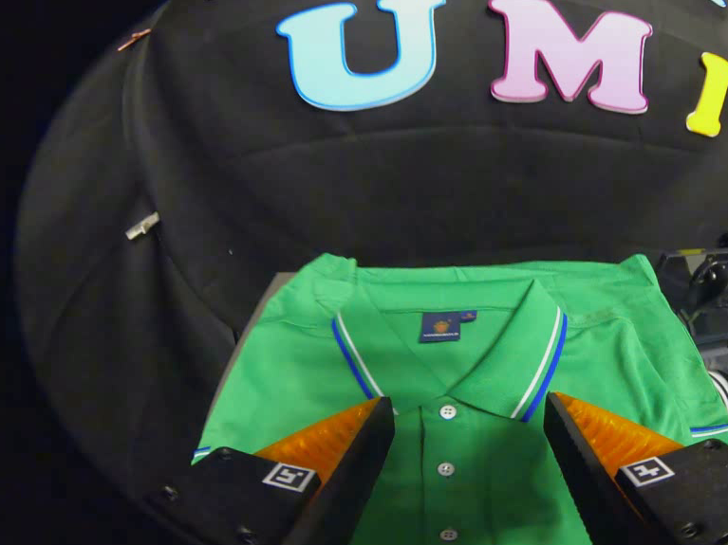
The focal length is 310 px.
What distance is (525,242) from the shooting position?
0.68m

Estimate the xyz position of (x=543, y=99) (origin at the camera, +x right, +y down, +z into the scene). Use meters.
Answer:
(0.318, -0.406, 0.451)

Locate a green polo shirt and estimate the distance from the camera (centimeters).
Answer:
(461, 368), 18.8 centimeters

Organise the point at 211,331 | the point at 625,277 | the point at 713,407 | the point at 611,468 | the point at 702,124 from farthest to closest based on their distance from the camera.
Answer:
the point at 211,331
the point at 702,124
the point at 625,277
the point at 713,407
the point at 611,468

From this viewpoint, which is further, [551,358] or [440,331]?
[440,331]

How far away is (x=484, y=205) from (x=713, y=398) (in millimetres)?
625

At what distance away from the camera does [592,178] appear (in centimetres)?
52.8

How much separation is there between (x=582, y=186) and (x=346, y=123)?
1.784 feet

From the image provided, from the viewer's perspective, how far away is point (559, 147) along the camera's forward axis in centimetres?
50.8

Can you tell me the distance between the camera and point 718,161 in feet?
1.15

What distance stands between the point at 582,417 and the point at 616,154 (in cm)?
70.3

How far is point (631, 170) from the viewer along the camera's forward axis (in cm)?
48.2

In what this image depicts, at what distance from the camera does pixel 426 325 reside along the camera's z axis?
8.93 inches

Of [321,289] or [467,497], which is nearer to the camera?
[467,497]

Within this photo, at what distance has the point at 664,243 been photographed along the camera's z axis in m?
0.57

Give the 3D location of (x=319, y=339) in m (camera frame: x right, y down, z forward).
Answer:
(-0.038, 0.060, 0.244)

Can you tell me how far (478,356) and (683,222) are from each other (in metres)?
0.88

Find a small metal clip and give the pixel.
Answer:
(142, 225)

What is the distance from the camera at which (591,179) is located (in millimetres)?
530
